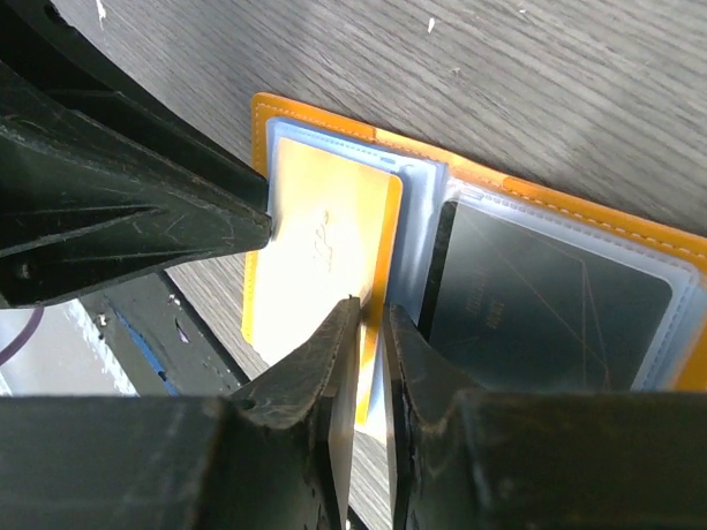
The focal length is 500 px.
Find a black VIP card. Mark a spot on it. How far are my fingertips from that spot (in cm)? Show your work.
Where the fingertips would meet: pixel (366, 311), depth: about 14.9 cm
Black VIP card: pixel (541, 313), depth: about 11.6 cm
Ahead = object depth - fingertip depth = 11.6 - 14.9 = -3.3 cm
Right of the fingertips: about 4.2 cm
Down from the fingertips: about -0.3 cm
Total distance = sqrt(ahead^2 + right^2 + down^2) = sqrt((-3.3)^2 + 4.2^2 + (-0.3)^2) = 5.3 cm
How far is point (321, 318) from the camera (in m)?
0.168
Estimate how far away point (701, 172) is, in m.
0.097
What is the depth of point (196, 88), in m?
0.203
